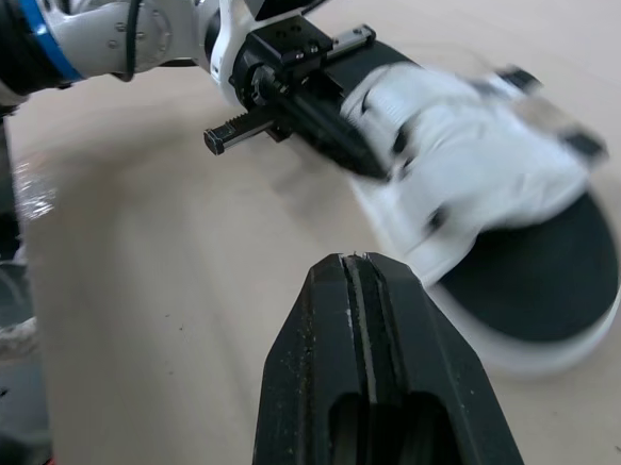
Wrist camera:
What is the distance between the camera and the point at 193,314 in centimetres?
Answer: 20.1
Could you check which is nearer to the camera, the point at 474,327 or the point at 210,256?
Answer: point at 474,327
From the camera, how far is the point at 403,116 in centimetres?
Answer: 18.9
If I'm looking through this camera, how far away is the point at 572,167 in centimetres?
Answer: 17.8
